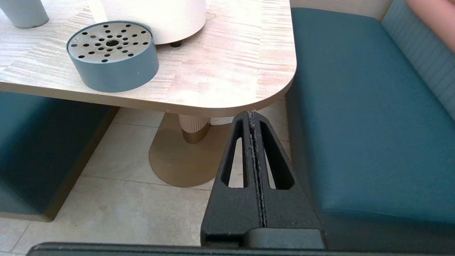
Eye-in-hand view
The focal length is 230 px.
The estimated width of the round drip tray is eleven centimetres.
